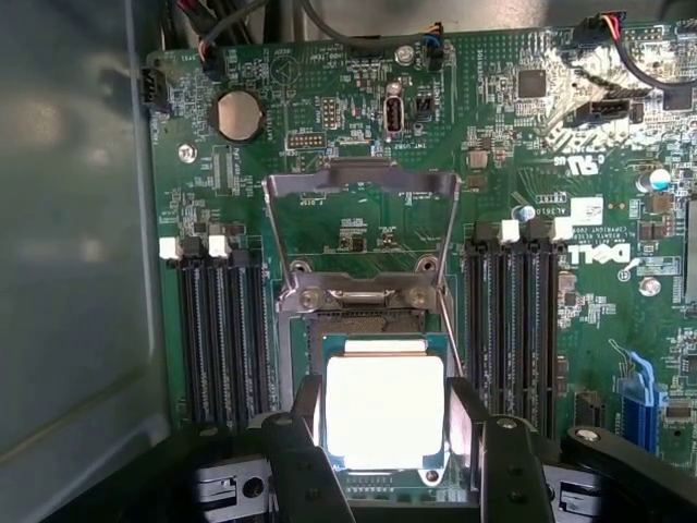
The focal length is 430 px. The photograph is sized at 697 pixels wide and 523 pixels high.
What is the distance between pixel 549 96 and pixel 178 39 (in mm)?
167

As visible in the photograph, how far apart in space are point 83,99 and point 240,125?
0.184 feet

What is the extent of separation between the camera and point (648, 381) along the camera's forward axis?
167 millimetres

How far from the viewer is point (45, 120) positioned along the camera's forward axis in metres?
0.13

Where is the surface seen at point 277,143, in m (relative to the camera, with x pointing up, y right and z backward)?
(0.052, -0.030, -0.182)

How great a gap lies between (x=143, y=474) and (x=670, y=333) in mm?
202

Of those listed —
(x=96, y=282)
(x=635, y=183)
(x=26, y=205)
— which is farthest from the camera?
(x=635, y=183)

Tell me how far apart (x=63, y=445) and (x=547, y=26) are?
0.798 feet

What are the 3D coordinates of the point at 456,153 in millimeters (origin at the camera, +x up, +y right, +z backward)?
(47, 45, -178)

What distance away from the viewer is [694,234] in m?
0.17

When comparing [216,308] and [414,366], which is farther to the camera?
[216,308]

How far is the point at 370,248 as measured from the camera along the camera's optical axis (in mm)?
184

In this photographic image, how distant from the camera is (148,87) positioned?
0.572 ft

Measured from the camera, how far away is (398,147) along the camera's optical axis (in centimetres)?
17.9

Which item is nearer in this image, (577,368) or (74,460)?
(74,460)

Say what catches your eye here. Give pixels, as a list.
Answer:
- cpu cover (359, 183)

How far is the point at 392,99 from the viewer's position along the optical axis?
16.7 centimetres

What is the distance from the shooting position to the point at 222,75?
0.18 meters
